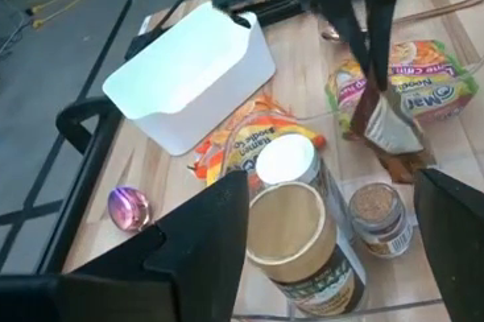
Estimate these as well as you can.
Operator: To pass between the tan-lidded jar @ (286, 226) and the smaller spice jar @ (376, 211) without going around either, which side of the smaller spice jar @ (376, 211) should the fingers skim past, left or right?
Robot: left
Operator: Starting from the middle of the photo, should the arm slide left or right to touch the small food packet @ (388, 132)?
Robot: right
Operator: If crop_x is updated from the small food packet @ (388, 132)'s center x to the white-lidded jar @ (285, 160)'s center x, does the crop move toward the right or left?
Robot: left
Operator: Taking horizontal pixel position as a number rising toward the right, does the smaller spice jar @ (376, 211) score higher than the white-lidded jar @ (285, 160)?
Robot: yes
